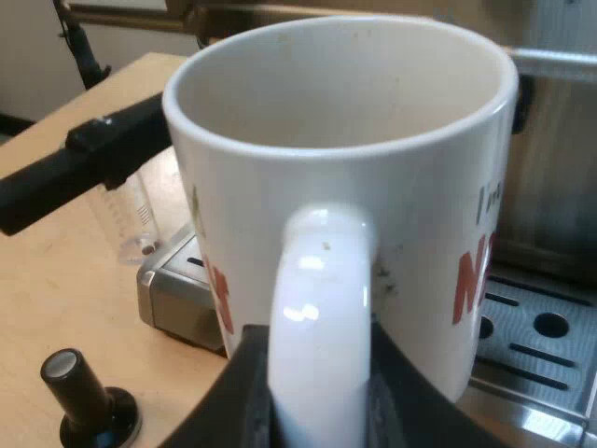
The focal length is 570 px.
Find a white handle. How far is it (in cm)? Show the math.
Location: (318, 361)
Endpoints: (271, 323), (370, 329)
Size in the image = sqrt((370 - 271)^2 + (329 - 323)^2) = 99 px
Physical size: about 1.6 cm
Depth = focal length * physical size / size in the image = 570 * 1.6 / 99 = 9.2 cm
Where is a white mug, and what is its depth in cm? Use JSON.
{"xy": [332, 224], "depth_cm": 11.1}
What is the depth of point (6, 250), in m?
0.537
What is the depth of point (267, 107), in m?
0.176
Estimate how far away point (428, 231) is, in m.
0.127
